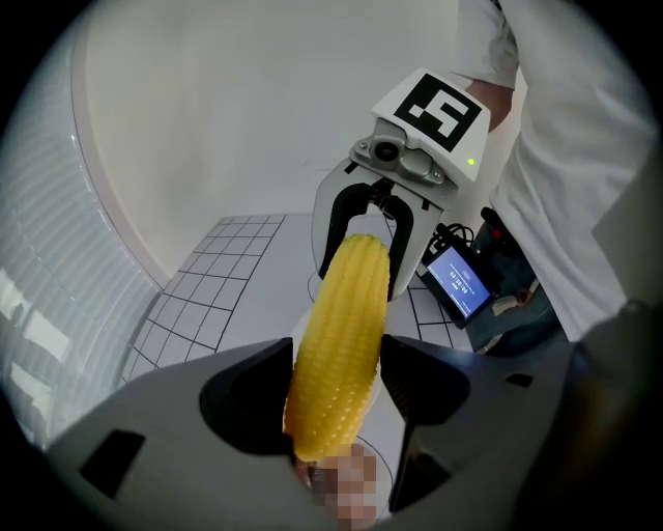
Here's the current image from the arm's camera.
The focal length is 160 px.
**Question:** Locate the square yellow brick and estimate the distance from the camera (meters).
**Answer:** No square yellow brick in this image.

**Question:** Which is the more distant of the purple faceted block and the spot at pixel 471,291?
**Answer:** Purple faceted block not found.

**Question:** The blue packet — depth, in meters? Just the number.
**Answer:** Can't see any blue packet.

